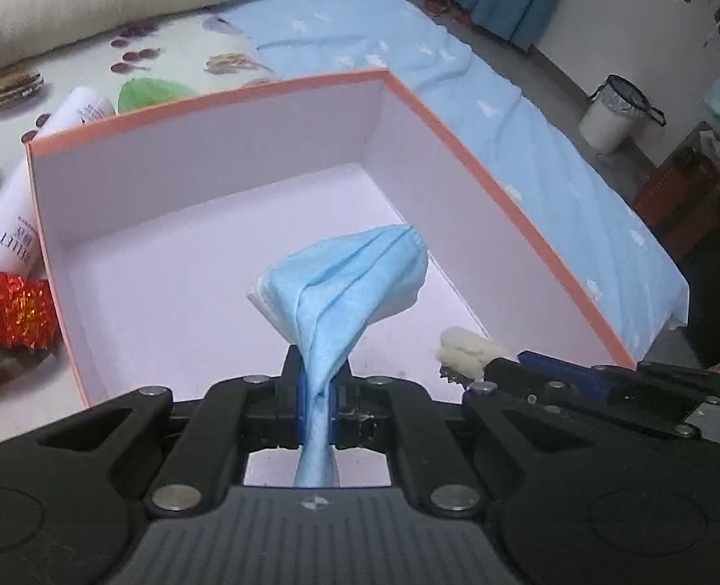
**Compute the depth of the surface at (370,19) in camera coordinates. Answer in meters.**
Approximately 0.667 meters

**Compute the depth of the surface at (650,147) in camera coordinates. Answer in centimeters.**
Approximately 183.0 centimeters

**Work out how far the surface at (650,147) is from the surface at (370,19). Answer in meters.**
Approximately 1.791 meters

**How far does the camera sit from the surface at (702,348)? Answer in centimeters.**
Approximately 137.7 centimeters

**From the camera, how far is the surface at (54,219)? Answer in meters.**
Approximately 0.297 meters

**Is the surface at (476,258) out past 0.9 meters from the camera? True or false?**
False

